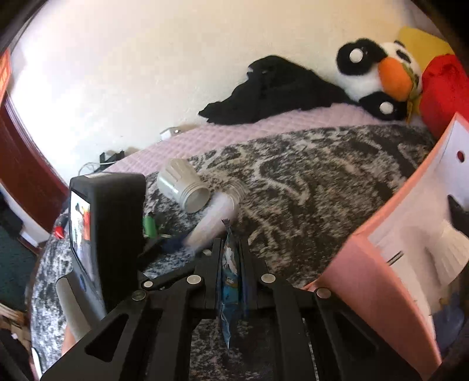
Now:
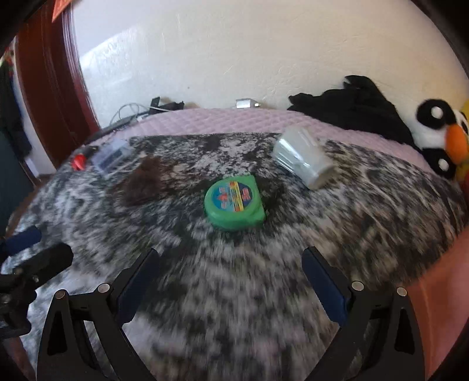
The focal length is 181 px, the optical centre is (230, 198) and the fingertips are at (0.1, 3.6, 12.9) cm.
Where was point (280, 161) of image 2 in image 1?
[165, 195]
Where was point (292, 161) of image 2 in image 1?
[170, 193]
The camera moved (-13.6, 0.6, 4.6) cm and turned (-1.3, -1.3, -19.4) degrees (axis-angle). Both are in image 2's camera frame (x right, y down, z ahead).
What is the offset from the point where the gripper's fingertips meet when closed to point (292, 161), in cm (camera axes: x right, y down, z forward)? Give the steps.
Same point in image 1: (170, 193)
Lens distortion: small
With the camera's turn undone = (170, 193) rotated by (1.3, 1.3, 19.4) degrees = (180, 170)
Parallax in x = 180 - 292 = -112 px
Pixels from centre = 180 - 230 = -50 px
Depth = (focal length × move right - pixels from centre × move ahead) / parallax = (181 × (-13.6) - (-50) × 4.6) / (-112) = (-2461.6 - (-230)) / (-112) = -2231.6 / (-112) = 19.9 cm
Right of the camera ≈ 7.2 cm
Down from the camera ≈ -4.3 cm
From the fingertips = (right, down, depth) - fingertips = (7.2, -4.3, 19.9) - (0.1, 3.6, 12.9) = (7.1, -7.9, 7.0) cm
If I closed now, would that point be between the fingertips? no
